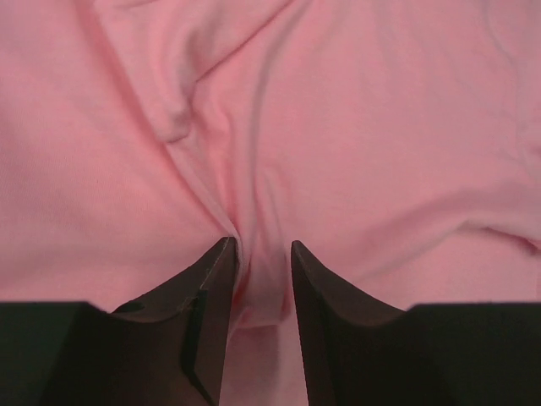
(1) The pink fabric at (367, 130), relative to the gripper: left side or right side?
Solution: Right
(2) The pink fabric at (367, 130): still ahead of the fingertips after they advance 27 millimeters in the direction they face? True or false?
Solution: True
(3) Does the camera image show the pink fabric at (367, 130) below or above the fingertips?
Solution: Above
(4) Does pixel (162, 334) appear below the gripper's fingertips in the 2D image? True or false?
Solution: True
